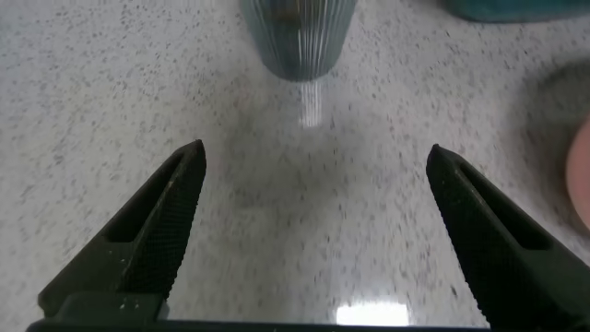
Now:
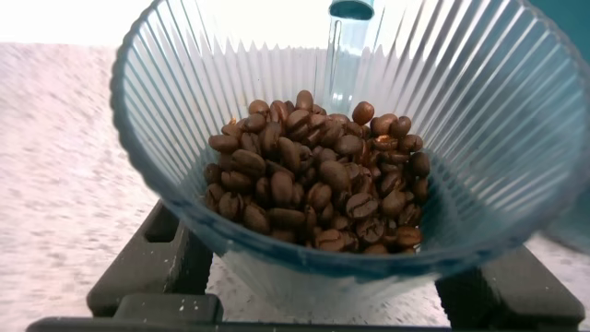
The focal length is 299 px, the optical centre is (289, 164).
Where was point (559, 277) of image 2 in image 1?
[459, 42]
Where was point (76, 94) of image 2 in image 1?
out of view
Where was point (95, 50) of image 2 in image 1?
out of view
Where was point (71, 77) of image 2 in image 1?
out of view
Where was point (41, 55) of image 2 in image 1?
out of view
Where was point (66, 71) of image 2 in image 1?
out of view
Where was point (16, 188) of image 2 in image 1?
[67, 44]
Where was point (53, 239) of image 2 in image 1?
[114, 73]
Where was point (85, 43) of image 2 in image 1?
out of view
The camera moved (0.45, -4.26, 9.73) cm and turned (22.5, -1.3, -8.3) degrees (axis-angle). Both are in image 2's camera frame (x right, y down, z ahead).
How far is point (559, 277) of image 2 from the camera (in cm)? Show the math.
Same point in image 1: (459, 42)
Lens distortion: small
Corrected for the turn = (459, 42) rotated by (-22.5, 1.3, 8.3) degrees = (464, 189)
Disparity in x = 464 - 559 = -95 px
Pixels from centre = 464 - 289 = 175 px
Depth = (focal length * move right - pixels from centre * move ahead) / disparity = (299 * 0.45 - 175 * 9.73) / (-95) = (134.55 - 1702.75) / (-95) = -1568.2 / (-95) = 16.5 cm
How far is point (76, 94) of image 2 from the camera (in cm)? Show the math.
Same point in image 1: out of view, so can't triangulate
Depth by eye ≈ 26.1 cm
